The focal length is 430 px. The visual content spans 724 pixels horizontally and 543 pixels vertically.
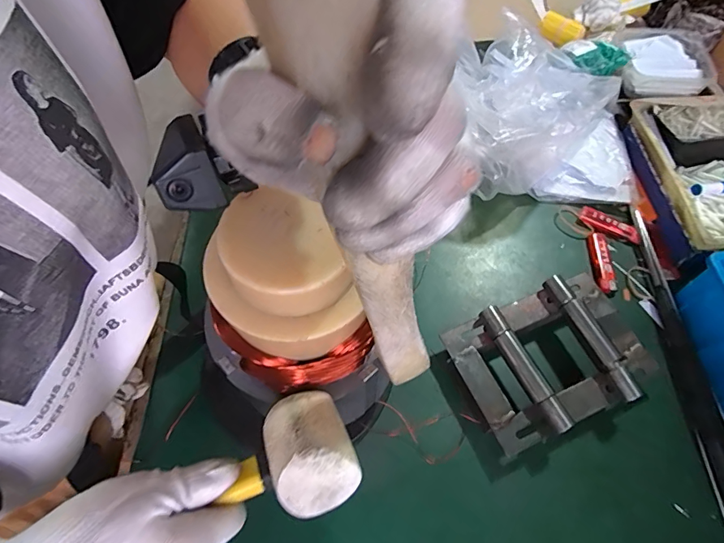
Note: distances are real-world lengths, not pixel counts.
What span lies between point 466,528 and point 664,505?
19.4 cm

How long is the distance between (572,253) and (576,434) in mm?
232

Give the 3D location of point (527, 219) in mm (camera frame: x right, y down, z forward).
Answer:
(226, -71, 591)

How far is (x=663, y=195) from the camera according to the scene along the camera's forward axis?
0.569 metres

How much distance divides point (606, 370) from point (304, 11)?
46.3cm

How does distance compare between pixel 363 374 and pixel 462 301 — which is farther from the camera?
pixel 462 301

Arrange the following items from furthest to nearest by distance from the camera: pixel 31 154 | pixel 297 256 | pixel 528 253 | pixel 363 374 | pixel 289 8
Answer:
1. pixel 528 253
2. pixel 363 374
3. pixel 297 256
4. pixel 31 154
5. pixel 289 8

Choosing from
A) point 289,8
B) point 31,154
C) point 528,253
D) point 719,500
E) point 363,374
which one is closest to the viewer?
point 289,8

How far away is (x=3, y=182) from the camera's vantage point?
0.173m

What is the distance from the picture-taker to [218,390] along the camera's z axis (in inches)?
17.70

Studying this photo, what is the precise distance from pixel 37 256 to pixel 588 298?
0.508 meters

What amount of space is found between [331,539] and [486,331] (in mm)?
255

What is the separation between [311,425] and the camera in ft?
0.856

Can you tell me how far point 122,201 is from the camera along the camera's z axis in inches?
8.94

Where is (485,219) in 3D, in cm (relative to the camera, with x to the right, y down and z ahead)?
(16.6, -7.0, 58.5)

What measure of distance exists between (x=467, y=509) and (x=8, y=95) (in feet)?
1.470

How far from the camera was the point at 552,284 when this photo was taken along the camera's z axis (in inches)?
19.07

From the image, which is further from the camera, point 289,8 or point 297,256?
point 297,256

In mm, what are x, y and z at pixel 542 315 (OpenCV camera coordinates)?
(200, 49, 478)

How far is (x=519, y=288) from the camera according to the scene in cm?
53.2

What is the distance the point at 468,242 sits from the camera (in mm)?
558

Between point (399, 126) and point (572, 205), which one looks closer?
point (399, 126)

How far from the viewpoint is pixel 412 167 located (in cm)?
11.5
